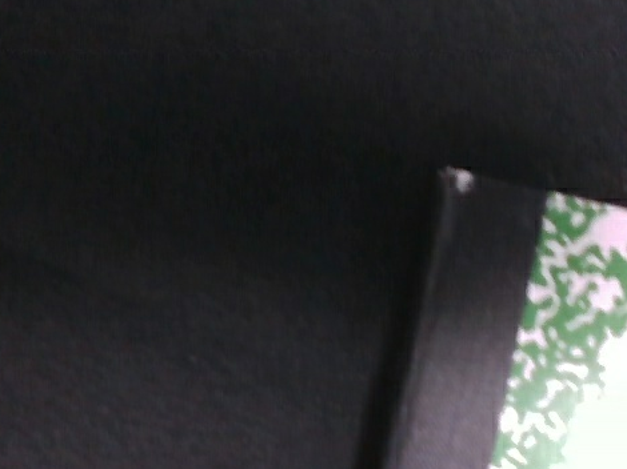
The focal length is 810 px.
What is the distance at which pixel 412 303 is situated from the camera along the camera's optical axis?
0.492ft

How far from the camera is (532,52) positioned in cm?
15.6

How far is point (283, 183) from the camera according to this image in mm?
157

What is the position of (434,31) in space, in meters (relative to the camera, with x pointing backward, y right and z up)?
(-0.157, 0.023, 0.039)

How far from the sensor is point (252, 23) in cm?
15.8

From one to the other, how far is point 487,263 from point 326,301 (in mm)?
32

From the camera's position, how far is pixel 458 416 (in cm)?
14.6

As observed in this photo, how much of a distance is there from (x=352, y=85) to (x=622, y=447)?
83mm

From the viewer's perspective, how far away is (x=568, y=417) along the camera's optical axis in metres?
0.14

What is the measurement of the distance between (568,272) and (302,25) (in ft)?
0.22

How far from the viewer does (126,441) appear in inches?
6.22

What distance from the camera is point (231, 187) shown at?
158mm

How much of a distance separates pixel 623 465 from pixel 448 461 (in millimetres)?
31

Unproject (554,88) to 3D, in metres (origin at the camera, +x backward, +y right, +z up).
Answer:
(-0.156, 0.046, 0.028)

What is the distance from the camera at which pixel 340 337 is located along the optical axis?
15.6 centimetres

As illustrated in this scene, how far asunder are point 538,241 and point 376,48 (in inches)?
1.89

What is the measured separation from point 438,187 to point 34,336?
3.27 inches

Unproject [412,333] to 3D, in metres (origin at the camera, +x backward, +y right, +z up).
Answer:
(-0.147, 0.018, -0.018)
